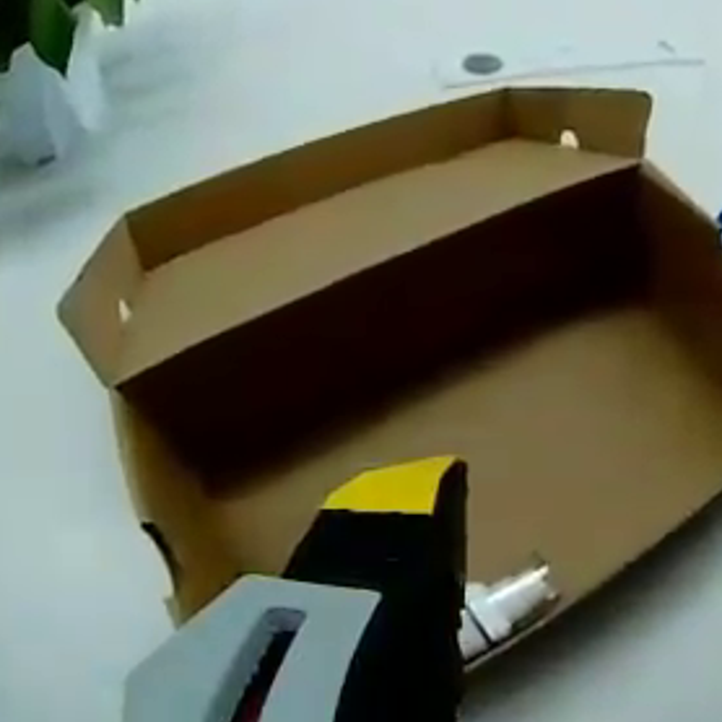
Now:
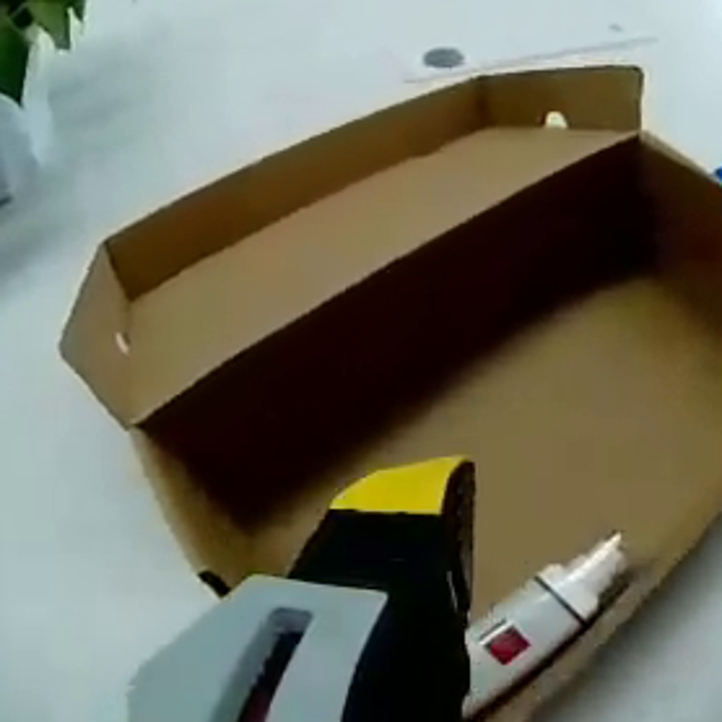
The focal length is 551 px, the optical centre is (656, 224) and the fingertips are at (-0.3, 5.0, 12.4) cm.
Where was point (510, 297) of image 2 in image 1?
[499, 310]
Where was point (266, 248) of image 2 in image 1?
[278, 234]
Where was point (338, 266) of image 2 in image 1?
[335, 260]
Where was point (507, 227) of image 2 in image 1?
[502, 240]
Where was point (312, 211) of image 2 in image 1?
[326, 205]
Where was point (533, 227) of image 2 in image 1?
[521, 247]
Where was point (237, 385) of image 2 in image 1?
[219, 361]
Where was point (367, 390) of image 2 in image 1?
[350, 382]
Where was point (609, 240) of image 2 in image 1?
[605, 265]
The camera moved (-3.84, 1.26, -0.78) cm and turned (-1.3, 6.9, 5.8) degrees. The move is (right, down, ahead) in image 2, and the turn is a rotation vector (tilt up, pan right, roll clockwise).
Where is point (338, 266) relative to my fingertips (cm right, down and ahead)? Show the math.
Match in image 1: (335, 260)
Lens distortion: too large to triangulate
Depth ≈ 20.9 cm
Right of the camera ≈ -13.7 cm
Down from the camera ≈ 1.8 cm
Offset = (right, down, depth) − fingertips = (-13.7, 1.8, 20.9) − (-0.3, 5.0, 12.4) = (-13.4, -3.2, 8.5) cm
If I closed now, would that point be between the fingertips? no
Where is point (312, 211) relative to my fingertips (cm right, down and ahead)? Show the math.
Match in image 1: (326, 205)
Lens distortion: large, but it mostly cancels out here
Without the rotation = (326, 205) rotated by (1.3, -6.9, -5.8) degrees = (227, 230)
Shift in x = 227 − 312 = -85 px
Pixels from centre = 227 − 656 = -429 px
Depth = (focal length × move right − pixels from centre × move ahead) / shift = (551 × (-3.84) − (-429) × (-0.78)) / (-85) = (-2115.84 − 334.62) / (-85) = -2450.46 / (-85) = 28.8 cm
Right of the camera ≈ -20.9 cm
Down from the camera ≈ -0.8 cm
Offset = (right, down, depth) − fingertips = (-20.9, -0.8, 28.8) − (-0.3, 5.0, 12.4) = (-20.6, -5.8, 16.4) cm
If I closed now, would that point be between the fingertips? no
